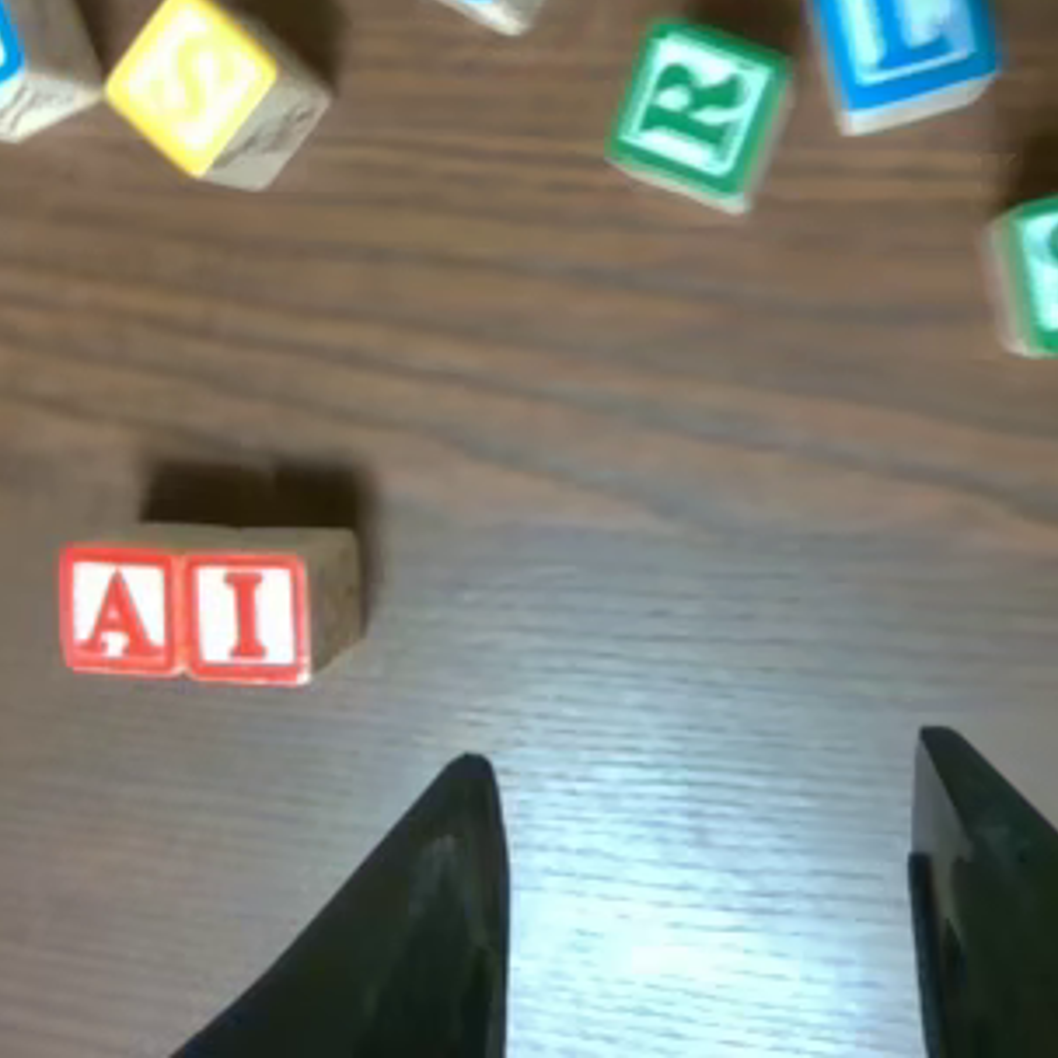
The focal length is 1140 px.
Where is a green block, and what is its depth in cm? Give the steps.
Location: (707, 96)
Endpoints: (674, 187), (731, 37)
Size in the image = sqrt((731 - 674)^2 + (187 - 37)^2) = 160 px
Actual size: about 3.2 cm
Distance = focal length * actual size / size in the image = 1140 * 3.2 / 160 = 22.8 cm
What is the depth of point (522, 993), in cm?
28.6
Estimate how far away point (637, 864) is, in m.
0.279
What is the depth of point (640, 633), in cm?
27.3
